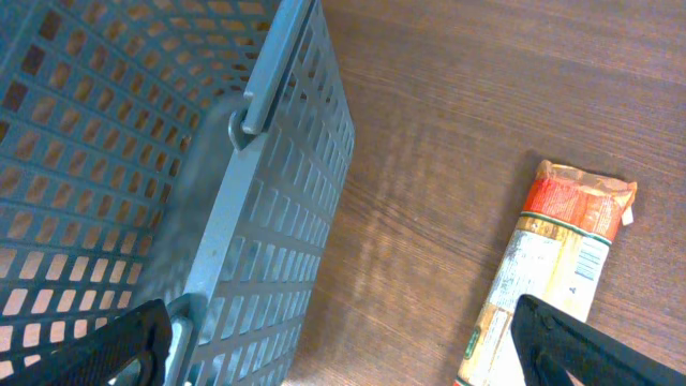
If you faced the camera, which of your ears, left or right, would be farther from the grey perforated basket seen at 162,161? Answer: left
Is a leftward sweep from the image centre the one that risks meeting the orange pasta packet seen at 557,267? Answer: no
